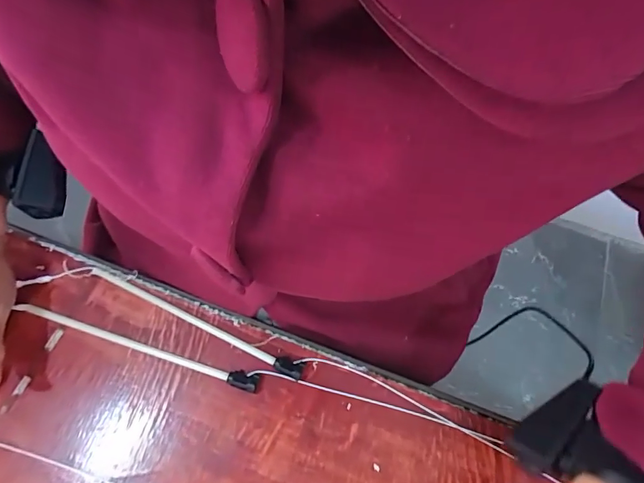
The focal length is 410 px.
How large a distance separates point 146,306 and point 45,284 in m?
0.088

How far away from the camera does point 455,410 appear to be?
0.320m

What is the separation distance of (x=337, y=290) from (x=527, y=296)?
0.972 metres

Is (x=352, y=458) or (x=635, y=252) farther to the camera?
(x=635, y=252)

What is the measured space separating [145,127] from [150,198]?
0.033 metres

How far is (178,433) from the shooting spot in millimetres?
306

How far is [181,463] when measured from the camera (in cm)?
29.9

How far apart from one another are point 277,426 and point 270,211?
19.9cm

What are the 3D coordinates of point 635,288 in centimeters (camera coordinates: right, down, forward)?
(80.9, 11.9, 102.1)

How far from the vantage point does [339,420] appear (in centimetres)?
31.4

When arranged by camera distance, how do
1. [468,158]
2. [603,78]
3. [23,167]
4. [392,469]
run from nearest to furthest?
[603,78], [468,158], [392,469], [23,167]

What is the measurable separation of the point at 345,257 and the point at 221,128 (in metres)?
0.084

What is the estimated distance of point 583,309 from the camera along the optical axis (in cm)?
103.3

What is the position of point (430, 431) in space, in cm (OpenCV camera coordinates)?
(8.4, 14.6, 31.1)

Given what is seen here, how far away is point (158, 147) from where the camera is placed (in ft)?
0.589

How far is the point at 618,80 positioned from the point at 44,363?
15.73 inches

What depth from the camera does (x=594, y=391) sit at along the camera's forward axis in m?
0.264

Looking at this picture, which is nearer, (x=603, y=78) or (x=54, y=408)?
(x=603, y=78)

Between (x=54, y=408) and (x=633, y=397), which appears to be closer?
(x=633, y=397)

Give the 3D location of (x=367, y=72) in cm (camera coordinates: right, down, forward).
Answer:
(1.6, -5.9, 14.1)

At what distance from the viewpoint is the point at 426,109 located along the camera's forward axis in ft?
0.441

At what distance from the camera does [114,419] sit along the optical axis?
31.3cm

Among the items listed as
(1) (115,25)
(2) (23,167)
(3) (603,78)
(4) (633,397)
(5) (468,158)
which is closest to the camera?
(3) (603,78)
